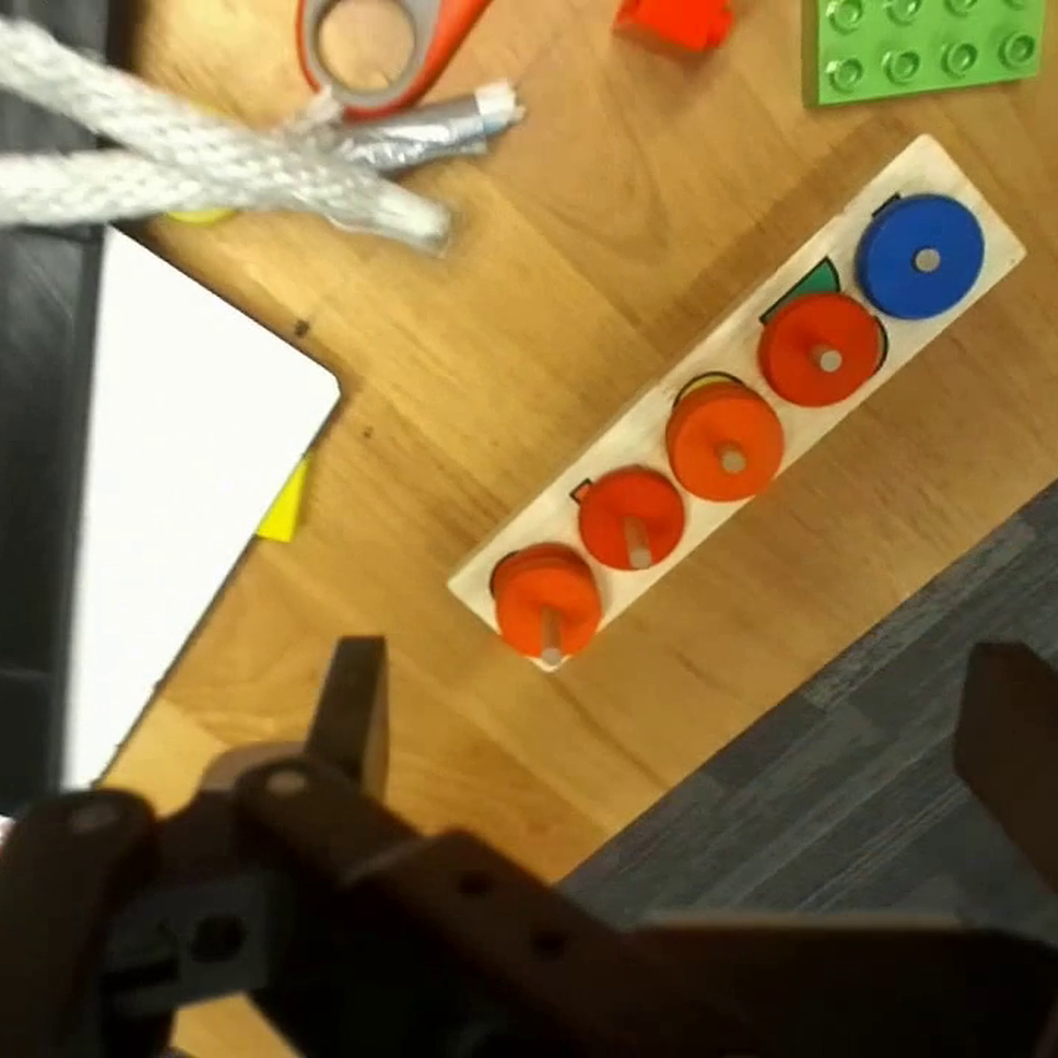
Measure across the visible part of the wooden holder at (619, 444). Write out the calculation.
True size ≈ 21.5 cm
Edges: (500, 636), (979, 191)
Size in the image = √((979 - 500)² + (636 - 191)²) = 654 px
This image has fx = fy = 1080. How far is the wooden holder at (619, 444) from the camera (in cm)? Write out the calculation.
Distance from the camera = focal length × true size / size in the image = 1080 × 21.5 / 654 = 35.5 cm
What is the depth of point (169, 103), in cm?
30.1
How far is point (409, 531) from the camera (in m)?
0.398
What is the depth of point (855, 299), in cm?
34.8
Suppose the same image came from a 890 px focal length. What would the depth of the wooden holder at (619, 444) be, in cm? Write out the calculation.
Distance from the camera = focal length × true size / size in the image = 890 × 21.5 / 654 = 29.3 cm
